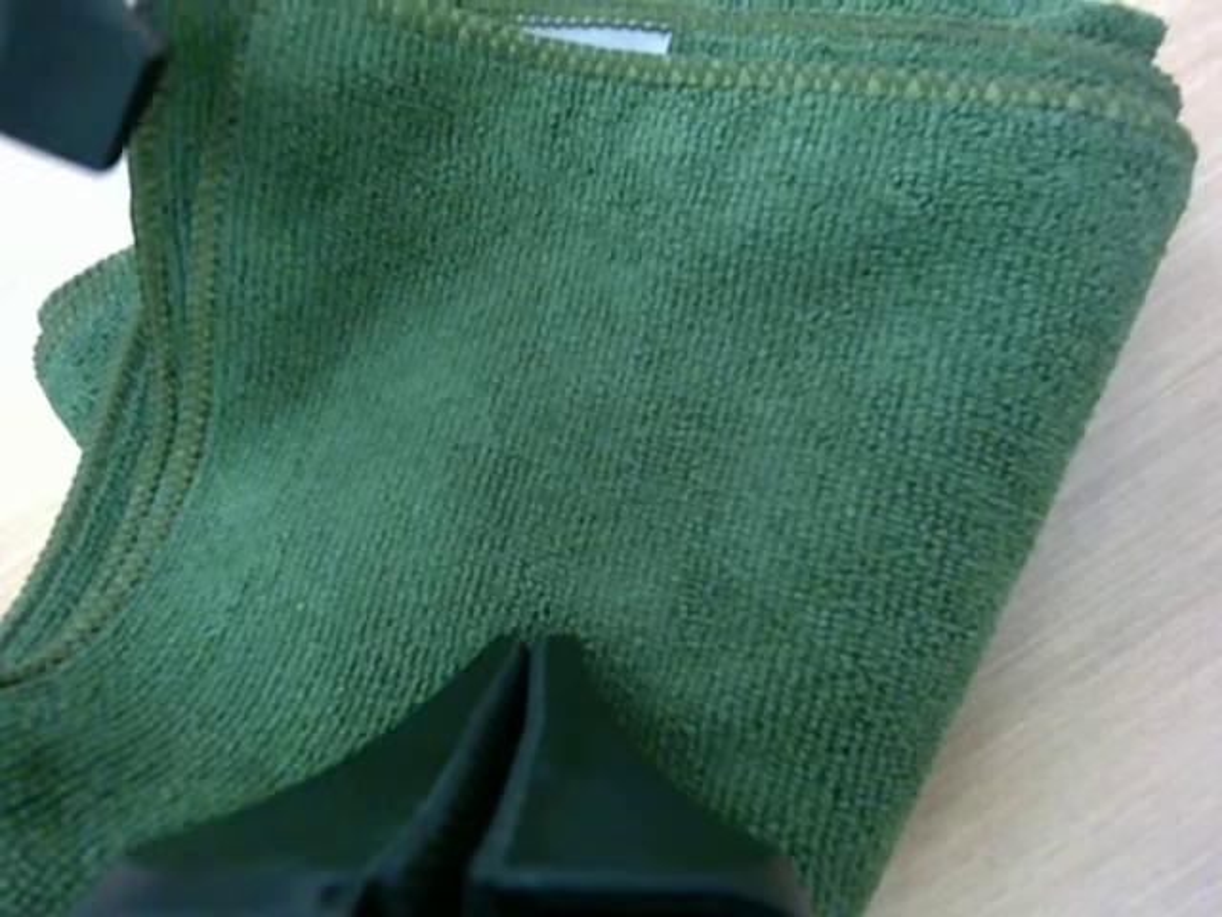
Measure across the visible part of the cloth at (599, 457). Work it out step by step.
Actual size ≈ 17.1 cm
Edge pixels: (85, 456), (1066, 458)
Size in pixels = sqrt((1066 - 85)^2 + (458 - 456)^2) = 981 px
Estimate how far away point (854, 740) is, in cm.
10.0
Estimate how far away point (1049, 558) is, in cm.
12.8
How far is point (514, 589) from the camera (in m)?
0.114
